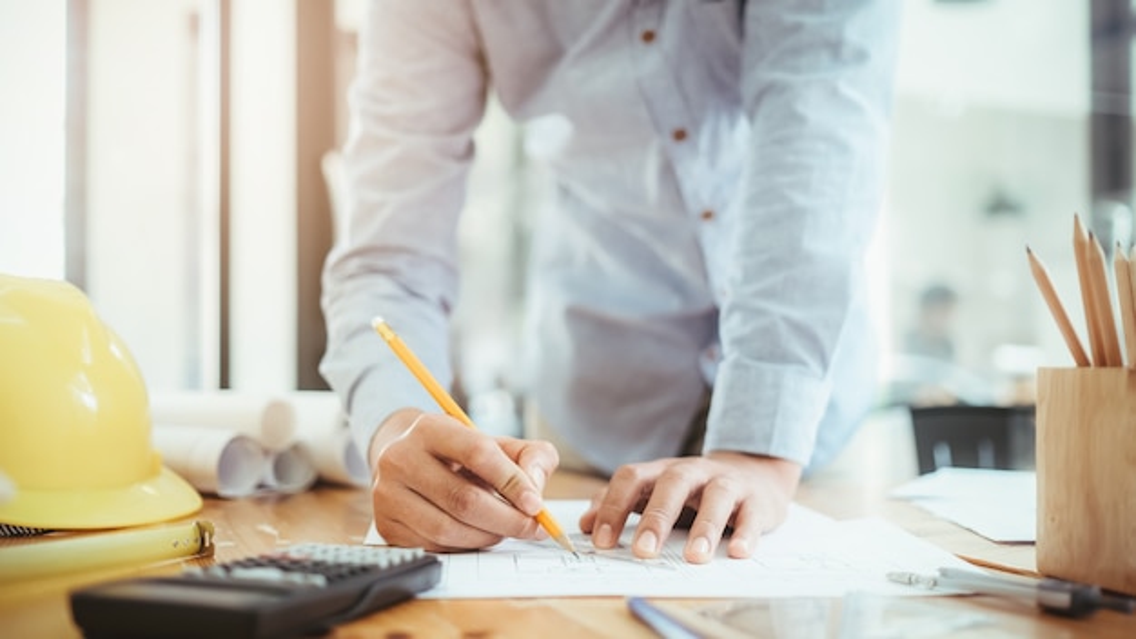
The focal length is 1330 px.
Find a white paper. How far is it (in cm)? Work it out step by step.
Pixel: (670, 576)
Edges: (371, 543), (959, 560)
Size in the image = sqrt((959 - 371)^2 + (560 - 543)^2) = 588 px
True size ≈ 34.2 cm
Depth = focal length * true size / size in the image = 1330 * 34.2 / 588 = 77.4 cm
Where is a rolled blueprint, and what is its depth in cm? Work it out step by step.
Pixel: (229, 412)
Edges: (151, 402), (294, 423)
Size in the image = sqrt((294 - 151)^2 + (423 - 402)^2) = 145 px
True size ≈ 12.3 cm
Depth = focal length * true size / size in the image = 1330 * 12.3 / 145 = 112.8 cm
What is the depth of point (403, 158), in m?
1.128
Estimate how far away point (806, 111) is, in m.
1.018
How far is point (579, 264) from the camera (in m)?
1.298
